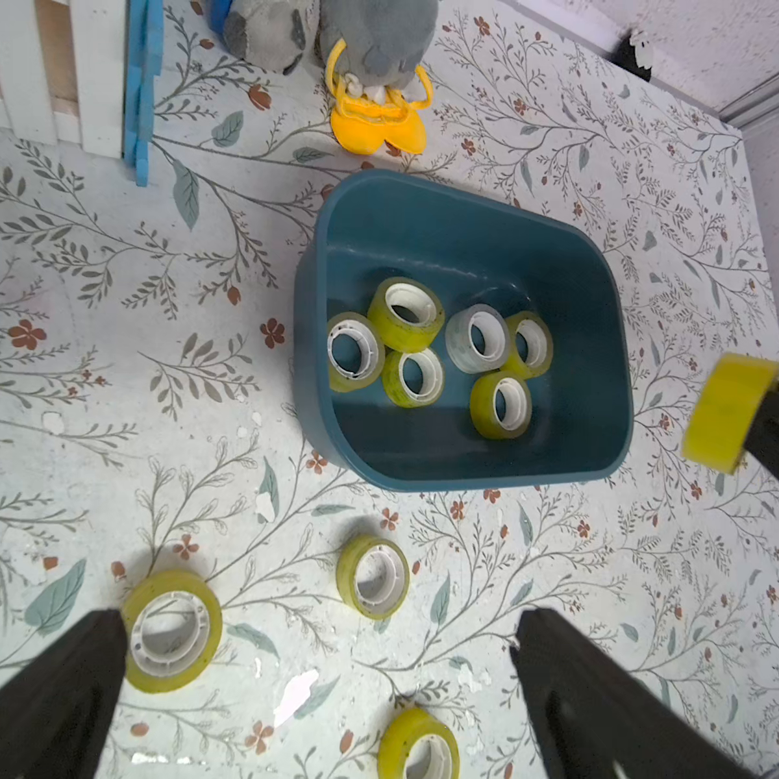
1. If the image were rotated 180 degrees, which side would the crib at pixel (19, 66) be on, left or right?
Right
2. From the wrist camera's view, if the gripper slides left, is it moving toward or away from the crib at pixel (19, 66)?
Toward
